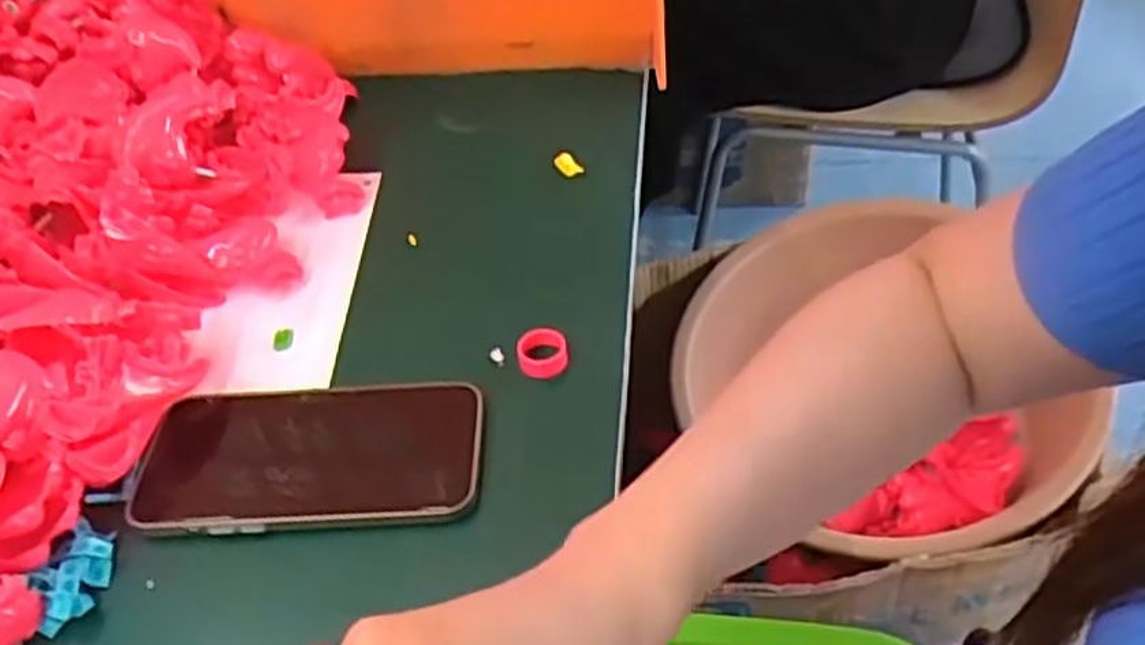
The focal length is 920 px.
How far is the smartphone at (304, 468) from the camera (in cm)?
43.6
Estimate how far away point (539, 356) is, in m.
0.47
